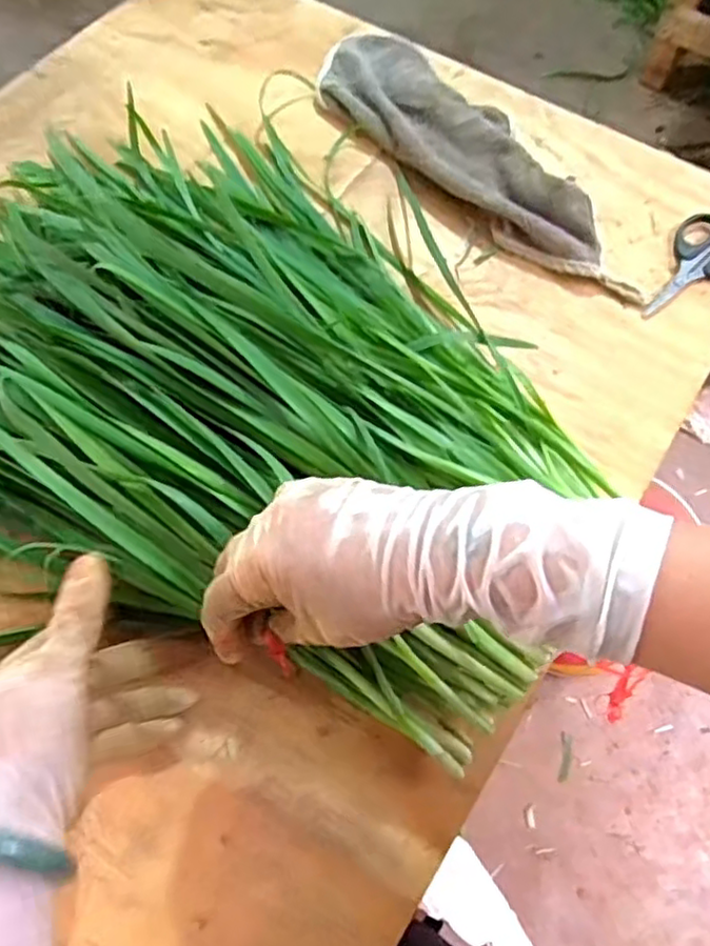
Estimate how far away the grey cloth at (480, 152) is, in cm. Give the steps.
Edge pixels: (329, 50), (644, 303)
Physical size ≈ 31.8 cm
Size in the image = √((644 − 329)² + (303 − 50)²) = 404 px
Focal length ≈ 710 px
Distance from the camera = focal length × physical size / size in the image = 710 × 31.8 / 404 = 55.9 cm
